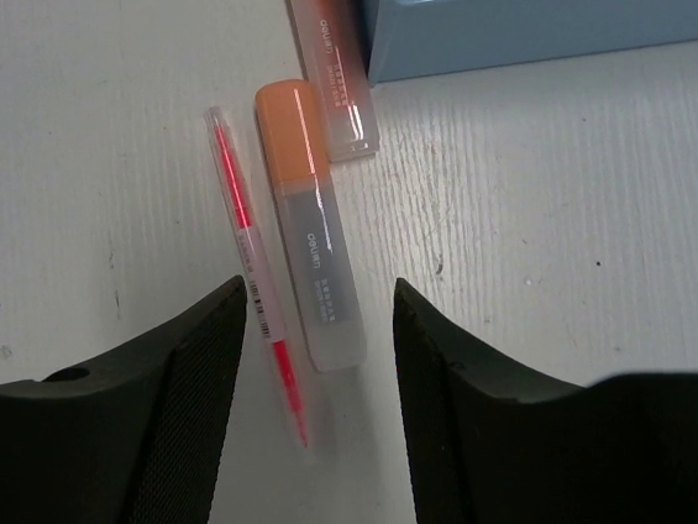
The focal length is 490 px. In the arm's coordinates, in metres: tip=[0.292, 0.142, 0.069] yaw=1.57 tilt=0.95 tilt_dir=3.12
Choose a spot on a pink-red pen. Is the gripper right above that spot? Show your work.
Pink-red pen: at (234, 188)
Spot straight below the gripper: (318, 284)
Error right in the picture ≈ -0.035 m
Error up in the picture ≈ 0.039 m
Picture right, in the arm's axes = (cos(yaw), sin(yaw)) = (cos(1.57), sin(1.57)) = (0.001, 1.000)
Picture up, in the arm's axes = (-sin(yaw), cos(yaw)) = (-1.000, 0.001)
Move = error right * picture right + error up * picture up = -0.035 * (0.001, 1.000) + 0.039 * (-1.000, 0.001) = (-0.039, -0.035) m
Goal = tip + move = (0.292, 0.142) + (-0.039, -0.035) = (0.253, 0.107) m
Distance to move = sqrt((-0.039)^2 + (-0.035)^2) = 0.052 m
Lined up (within 0.02 m)? 0.052 >= 0.02, so no
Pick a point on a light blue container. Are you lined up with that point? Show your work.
Light blue container: at (454, 0)
Spot straight below the gripper: (318, 284)
Error right in the picture ≈ 0.039 m
Error up in the picture ≈ 0.084 m
Picture right, in the arm's axes = (cos(yaw), sin(yaw)) = (cos(1.57), sin(1.57)) = (0.001, 1.000)
Picture up, in the arm's axes = (-sin(yaw), cos(yaw)) = (-1.000, 0.001)
Move = error right * picture right + error up * picture up = 0.039 * (0.001, 1.000) + 0.084 * (-1.000, 0.001) = (-0.084, 0.039) m
Goal = tip + move = (0.292, 0.142) + (-0.084, 0.039) = (0.208, 0.181) m
Distance to move = sqrt((-0.084)^2 + 0.039^2) = 0.093 m
Lined up (within 0.02 m)? 0.093 >= 0.02, so no
